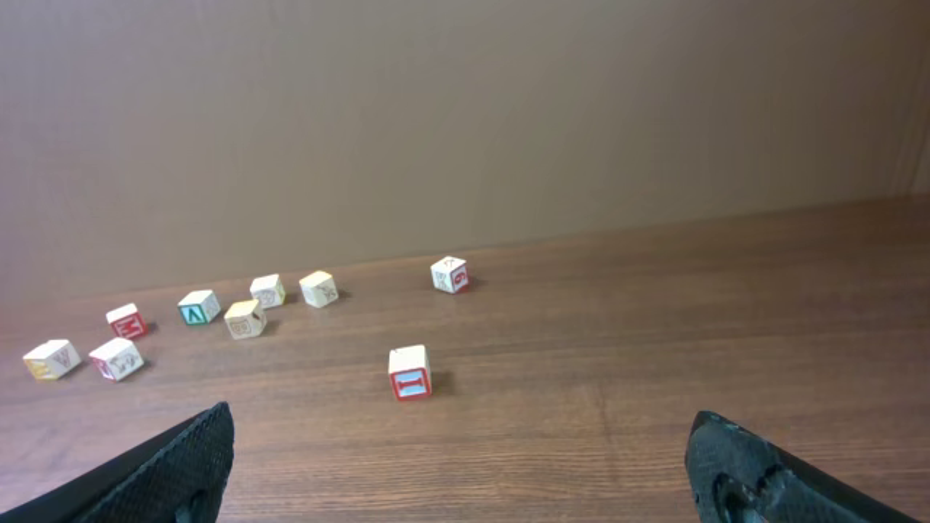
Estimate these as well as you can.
Query: If the red-marked cube at (409, 362) is pushed straight away from the white cube at (53, 358), which way does the red-marked cube at (409, 362) slide in the image, left or right?
Result: Right.
Query: From the camera's view, is the claim 'the red-marked cube at (409, 362) is not right of the white cube at (53, 358)' mistaken?
Result: Yes.
